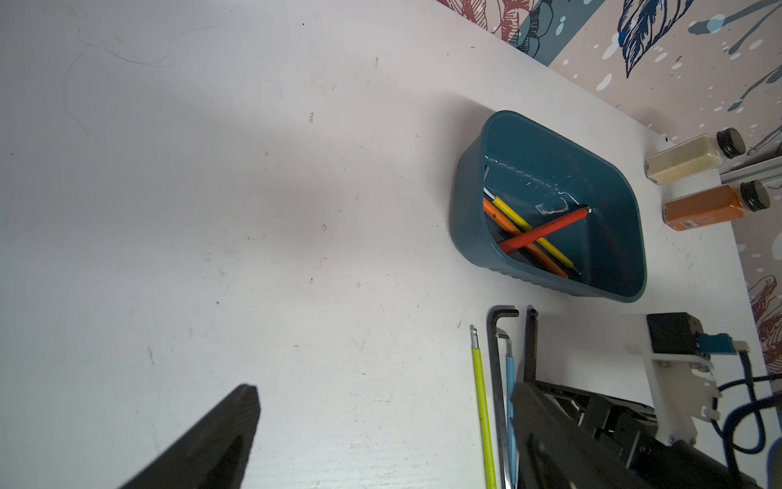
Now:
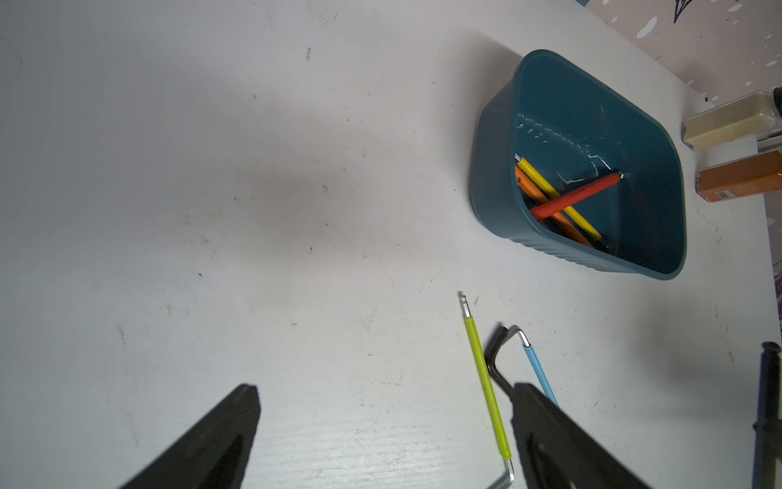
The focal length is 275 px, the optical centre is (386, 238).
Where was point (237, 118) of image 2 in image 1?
[252, 171]
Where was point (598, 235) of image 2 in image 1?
[570, 263]
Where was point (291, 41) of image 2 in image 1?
[297, 108]
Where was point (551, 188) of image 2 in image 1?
[524, 222]
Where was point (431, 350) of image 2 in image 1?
[418, 370]
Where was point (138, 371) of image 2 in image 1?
[162, 387]
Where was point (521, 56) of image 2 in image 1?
[489, 114]
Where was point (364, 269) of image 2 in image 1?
[358, 297]
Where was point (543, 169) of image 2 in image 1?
[519, 205]
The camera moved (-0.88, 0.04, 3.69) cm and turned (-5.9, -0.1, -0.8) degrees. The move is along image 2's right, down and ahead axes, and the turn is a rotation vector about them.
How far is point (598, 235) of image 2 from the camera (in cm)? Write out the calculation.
In image 1: (570, 263)
Lens distortion: small
Without the rotation = (570, 263) rotated by (5.9, 0.1, 0.8) degrees = (570, 237)
Parallax in x = 570 - 598 = -28 px
Pixels from centre = 570 - 386 = 184 px
Depth = (focal length * move right - pixels from centre * move ahead) / parallax = (275 * (-0.88) - 184 * 3.69) / (-28) = (-242 - 678.96) / (-28) = -920.96 / (-28) = 32.9 cm
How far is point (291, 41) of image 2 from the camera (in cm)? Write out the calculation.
In image 1: (297, 108)
Lens distortion: small, but non-square pixels can throw off triangulation
Depth ~ 22.9 cm
